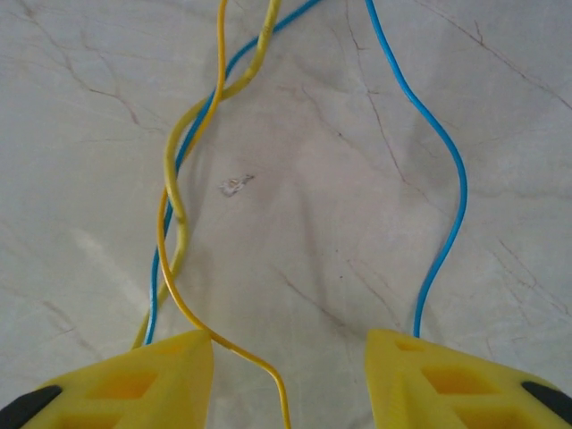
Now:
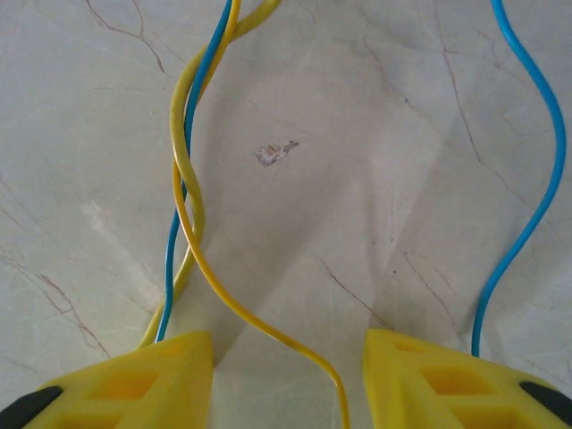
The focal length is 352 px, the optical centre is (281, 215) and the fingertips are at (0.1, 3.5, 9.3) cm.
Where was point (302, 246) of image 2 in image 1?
[263, 260]
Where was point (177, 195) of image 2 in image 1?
[160, 225]
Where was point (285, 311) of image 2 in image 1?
[252, 315]
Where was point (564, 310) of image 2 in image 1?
[481, 298]
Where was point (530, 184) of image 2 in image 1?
[447, 198]
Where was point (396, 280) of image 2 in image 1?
[343, 284]
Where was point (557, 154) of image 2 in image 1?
[459, 174]
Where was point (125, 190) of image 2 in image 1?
[112, 225]
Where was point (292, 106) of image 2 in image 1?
[247, 146]
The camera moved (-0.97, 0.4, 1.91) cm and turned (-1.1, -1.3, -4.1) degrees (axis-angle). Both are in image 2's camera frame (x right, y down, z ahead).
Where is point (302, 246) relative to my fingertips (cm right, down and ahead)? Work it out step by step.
In image 1: (263, 260)
Lens distortion: small
Without the rotation = (263, 260) rotated by (1.1, 1.3, 4.1) degrees = (268, 252)
Shift in x = 268 - 302 = -34 px
Pixels from centre = 268 - 281 = -13 px
Depth = (focal length * move right - pixels from centre * move ahead) / shift = (352 * (-0.97) - (-13) * 1.91) / (-34) = (-341.44 - (-24.83)) / (-34) = -316.61 / (-34) = 9.3 cm
Right of the camera = (x - centre x) * depth / focal length = (302 - 281) * 9.3 / 352 = 0.6 cm
Down from the camera = (y - centre y) * depth / focal length = (246 - 215) * 9.3 / 352 = 0.8 cm
Offset = (right, down, depth) - fingertips = (0.6, 0.8, 9.3) - (0.1, 3.5, 9.3) = (0.5, -2.7, 0.0) cm
Between the fingers? no
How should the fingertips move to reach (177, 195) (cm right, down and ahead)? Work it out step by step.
In image 1: (160, 225)
Lens distortion: small
Without the rotation = (160, 225) rotated by (1.1, 1.3, 4.1) degrees = (169, 210)
Shift in y = 210 - 195 = 15 px
Pixels from centre = 210 - 215 = -5 px
Depth = (focal length * move down - pixels from centre * move ahead) / shift = (352 * 0.4 - (-5) * 1.91) / 15 = (140.8 - (-9.55)) / 15 = 150.35 / 15 = 10.0 cm
Right of the camera = (x - centre x) * depth / focal length = (177 - 281) * 10.0 / 352 = -3.0 cm
Down from the camera = (y - centre y) * depth / focal length = (195 - 215) * 10.0 / 352 = -0.6 cm
Offset = (right, down, depth) - fingertips = (-3.0, -0.6, 10.0) - (0.1, 3.5, 9.3) = (-3.1, -4.1, 0.7) cm
Between the fingers? no
